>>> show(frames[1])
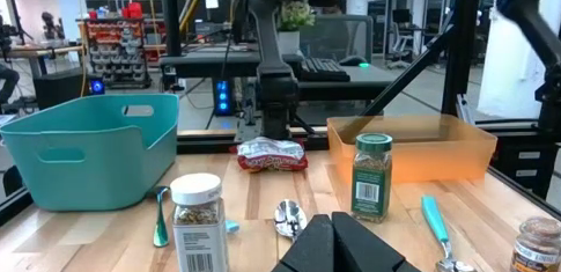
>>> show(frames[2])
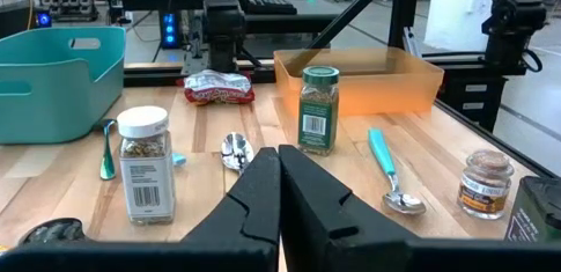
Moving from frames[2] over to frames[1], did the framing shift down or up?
up
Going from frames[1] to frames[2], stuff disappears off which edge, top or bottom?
top
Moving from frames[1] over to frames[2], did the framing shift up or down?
down
